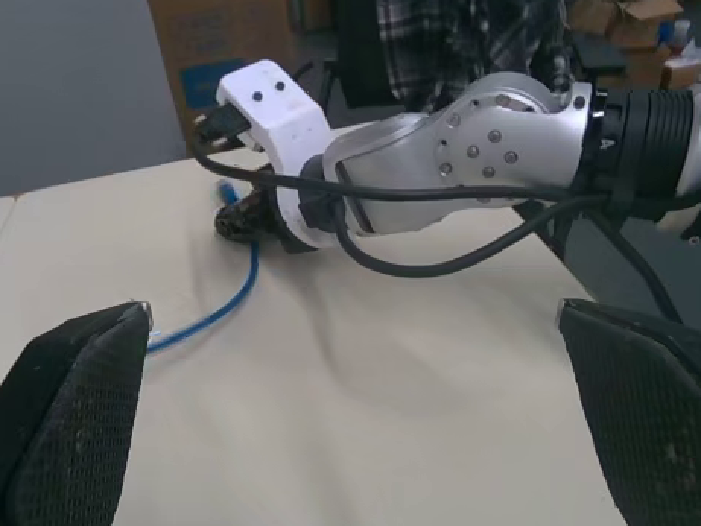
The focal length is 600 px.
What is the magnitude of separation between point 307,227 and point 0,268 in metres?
0.262

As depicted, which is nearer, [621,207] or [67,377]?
[67,377]

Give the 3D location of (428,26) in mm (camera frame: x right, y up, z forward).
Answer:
(159, 489, 1249)

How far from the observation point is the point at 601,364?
93 mm

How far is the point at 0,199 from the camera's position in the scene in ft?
1.761

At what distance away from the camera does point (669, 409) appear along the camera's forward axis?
7.6 centimetres

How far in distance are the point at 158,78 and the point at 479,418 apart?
0.613 m

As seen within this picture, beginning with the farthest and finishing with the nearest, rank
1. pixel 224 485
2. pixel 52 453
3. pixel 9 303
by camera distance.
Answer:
1. pixel 9 303
2. pixel 224 485
3. pixel 52 453

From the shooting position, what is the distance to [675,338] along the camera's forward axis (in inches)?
3.12

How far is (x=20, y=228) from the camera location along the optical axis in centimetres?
48.4

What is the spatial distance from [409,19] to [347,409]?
1113mm

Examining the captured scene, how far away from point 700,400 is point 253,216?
0.345 metres

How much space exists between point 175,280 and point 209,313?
0.047m

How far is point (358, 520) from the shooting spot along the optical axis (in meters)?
0.256

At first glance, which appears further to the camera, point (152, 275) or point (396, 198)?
point (152, 275)

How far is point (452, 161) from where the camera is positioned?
0.955ft

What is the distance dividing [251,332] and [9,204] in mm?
320

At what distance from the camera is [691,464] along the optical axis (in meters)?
0.072

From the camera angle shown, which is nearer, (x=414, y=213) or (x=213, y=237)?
(x=414, y=213)

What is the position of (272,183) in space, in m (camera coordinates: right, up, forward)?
(-0.042, 0.043, 0.320)

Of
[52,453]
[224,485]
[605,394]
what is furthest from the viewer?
[224,485]

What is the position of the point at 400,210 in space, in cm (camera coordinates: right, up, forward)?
(2.5, 2.7, 31.3)

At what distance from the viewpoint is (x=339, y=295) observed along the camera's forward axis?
0.372 metres
